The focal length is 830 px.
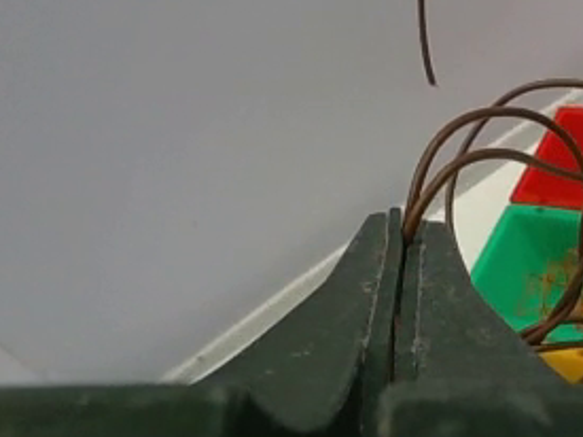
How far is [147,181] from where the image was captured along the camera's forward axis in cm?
80.6

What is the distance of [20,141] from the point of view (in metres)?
0.750

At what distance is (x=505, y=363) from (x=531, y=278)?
646mm

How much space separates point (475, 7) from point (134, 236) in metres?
0.399

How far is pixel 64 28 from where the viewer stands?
0.704 metres

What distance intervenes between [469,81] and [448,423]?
33.08 inches

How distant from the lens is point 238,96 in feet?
2.562

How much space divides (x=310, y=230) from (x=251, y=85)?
18.5 cm

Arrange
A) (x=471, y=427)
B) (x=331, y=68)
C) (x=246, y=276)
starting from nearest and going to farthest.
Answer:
(x=471, y=427) < (x=331, y=68) < (x=246, y=276)

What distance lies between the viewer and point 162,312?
35.35 inches

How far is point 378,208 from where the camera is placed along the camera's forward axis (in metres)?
0.902

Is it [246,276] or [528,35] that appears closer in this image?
[528,35]

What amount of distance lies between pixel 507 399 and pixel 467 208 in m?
0.825

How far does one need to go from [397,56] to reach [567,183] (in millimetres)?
207

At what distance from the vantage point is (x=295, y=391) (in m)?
0.076

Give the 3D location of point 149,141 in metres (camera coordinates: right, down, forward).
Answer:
(-0.125, -0.071, 0.782)

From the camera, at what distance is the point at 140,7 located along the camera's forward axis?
2.329 feet

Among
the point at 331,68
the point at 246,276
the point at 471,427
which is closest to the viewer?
the point at 471,427

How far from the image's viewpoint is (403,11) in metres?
0.776

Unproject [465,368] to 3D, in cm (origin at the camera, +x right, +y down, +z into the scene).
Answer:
(1.7, 1.4, 8.0)

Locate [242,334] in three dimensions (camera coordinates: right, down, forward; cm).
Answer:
(-4.8, 12.1, 91.9)

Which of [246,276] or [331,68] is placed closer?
[331,68]
